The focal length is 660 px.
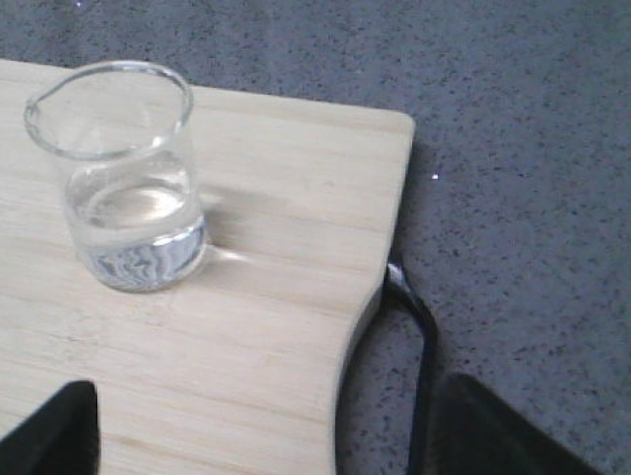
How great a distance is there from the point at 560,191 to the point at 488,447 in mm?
213

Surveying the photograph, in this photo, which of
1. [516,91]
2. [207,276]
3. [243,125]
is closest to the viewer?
[207,276]

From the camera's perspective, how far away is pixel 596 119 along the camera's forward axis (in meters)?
0.323

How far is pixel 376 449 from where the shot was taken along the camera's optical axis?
0.198 m

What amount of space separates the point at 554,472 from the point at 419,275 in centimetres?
16.8

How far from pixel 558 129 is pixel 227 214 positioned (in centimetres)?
16.7

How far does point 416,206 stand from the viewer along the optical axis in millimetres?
278

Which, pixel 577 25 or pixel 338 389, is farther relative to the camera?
pixel 577 25

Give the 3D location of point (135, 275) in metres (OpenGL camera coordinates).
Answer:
(-0.058, -0.012, -0.211)

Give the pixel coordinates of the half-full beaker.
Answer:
(124,177)

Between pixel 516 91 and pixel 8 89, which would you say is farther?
pixel 516 91

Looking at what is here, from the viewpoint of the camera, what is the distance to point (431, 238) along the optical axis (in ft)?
0.868

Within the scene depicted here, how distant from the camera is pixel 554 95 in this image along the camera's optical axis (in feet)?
1.110

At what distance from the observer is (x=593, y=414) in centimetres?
21.1

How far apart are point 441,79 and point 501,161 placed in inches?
2.78

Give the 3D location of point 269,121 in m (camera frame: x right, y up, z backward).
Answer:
(-0.020, 0.051, -0.288)

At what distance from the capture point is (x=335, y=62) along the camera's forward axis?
0.359 meters

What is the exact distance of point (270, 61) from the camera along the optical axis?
36.0 centimetres
